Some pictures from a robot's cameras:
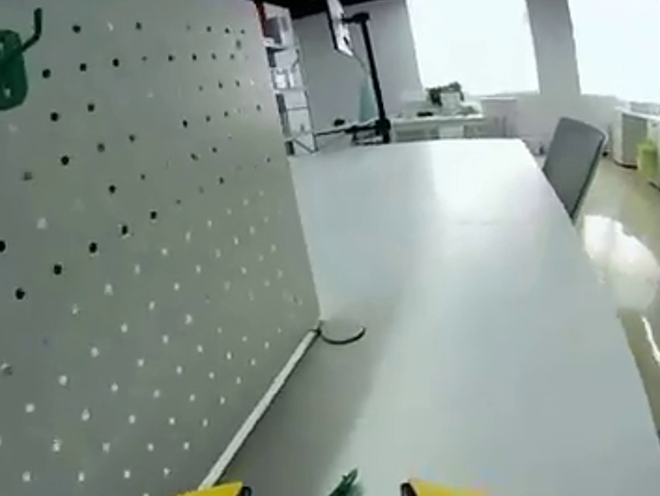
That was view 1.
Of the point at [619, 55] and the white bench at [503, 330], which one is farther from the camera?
the point at [619, 55]
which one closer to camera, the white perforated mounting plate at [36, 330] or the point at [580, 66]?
the white perforated mounting plate at [36, 330]
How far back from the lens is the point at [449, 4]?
roughly 4.64m
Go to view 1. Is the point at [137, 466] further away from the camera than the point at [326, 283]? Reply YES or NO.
NO
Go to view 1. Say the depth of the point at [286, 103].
roughly 4.22m
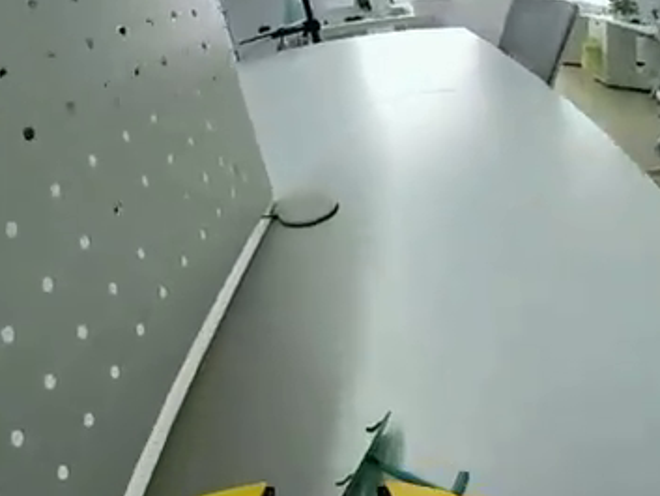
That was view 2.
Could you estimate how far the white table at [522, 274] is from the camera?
roughly 0.22m
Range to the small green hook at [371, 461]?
roughly 0.14m
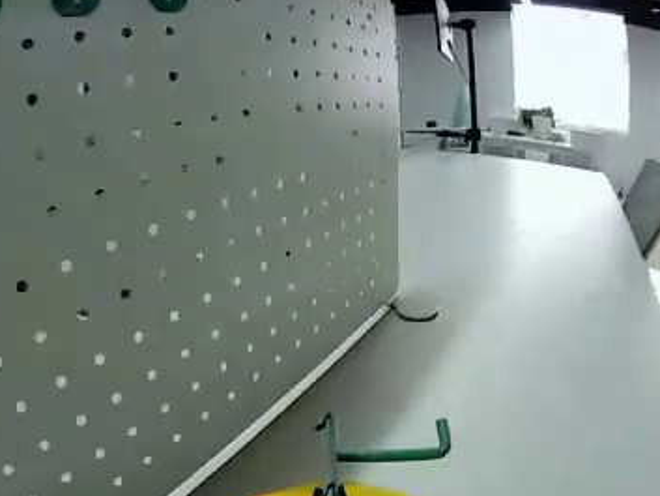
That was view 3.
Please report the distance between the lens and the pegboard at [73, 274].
roughly 0.16m
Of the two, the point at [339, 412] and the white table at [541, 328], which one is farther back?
the white table at [541, 328]
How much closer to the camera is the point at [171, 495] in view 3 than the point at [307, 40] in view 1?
4.98m
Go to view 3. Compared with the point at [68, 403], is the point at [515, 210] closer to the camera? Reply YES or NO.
NO
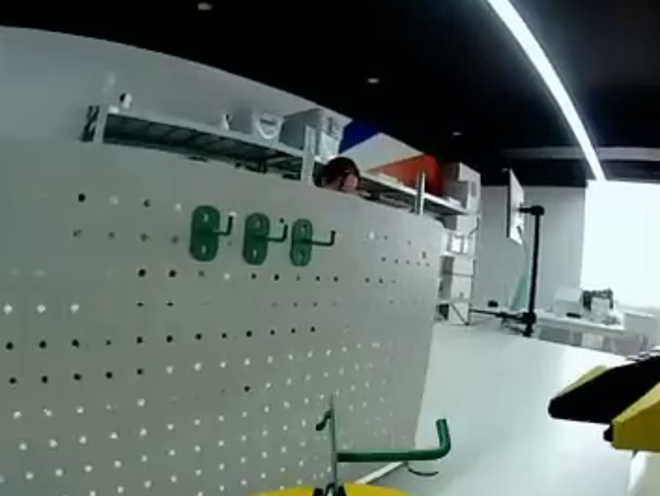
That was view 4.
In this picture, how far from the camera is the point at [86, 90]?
roughly 2.23m
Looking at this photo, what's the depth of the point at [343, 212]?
roughly 0.42m
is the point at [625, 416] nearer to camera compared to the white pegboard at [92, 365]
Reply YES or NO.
YES
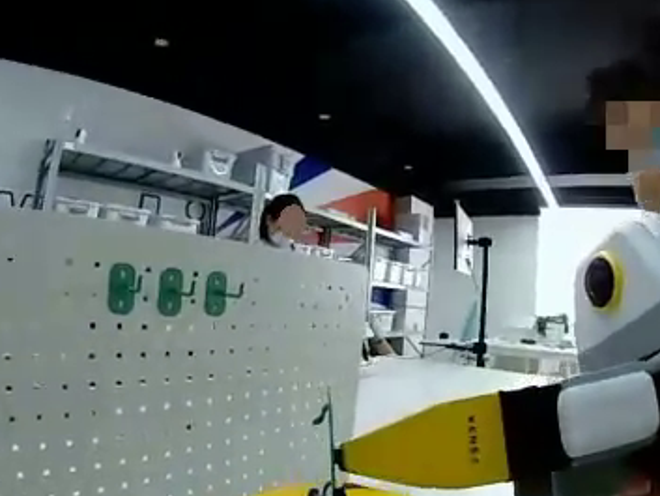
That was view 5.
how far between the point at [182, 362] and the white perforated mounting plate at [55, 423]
roughly 0.14m
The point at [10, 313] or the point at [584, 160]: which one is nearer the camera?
the point at [10, 313]
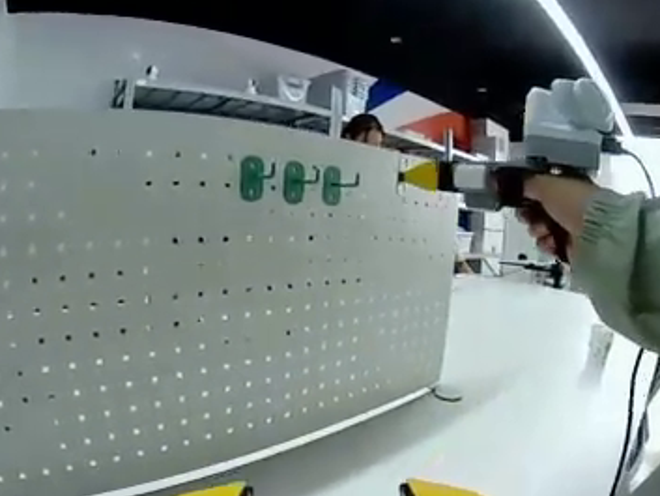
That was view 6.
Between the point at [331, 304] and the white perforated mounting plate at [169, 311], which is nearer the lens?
the white perforated mounting plate at [169, 311]
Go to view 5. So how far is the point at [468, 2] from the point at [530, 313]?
roughly 4.32m
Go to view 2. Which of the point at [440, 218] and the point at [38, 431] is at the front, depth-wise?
the point at [38, 431]
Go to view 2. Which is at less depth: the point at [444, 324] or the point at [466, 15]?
the point at [444, 324]
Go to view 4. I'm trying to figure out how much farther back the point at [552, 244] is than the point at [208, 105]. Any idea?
roughly 2.18m
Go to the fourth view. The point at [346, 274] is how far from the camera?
roughly 0.43m
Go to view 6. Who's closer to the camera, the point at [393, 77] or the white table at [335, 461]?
the white table at [335, 461]
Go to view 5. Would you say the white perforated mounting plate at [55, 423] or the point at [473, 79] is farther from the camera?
the point at [473, 79]
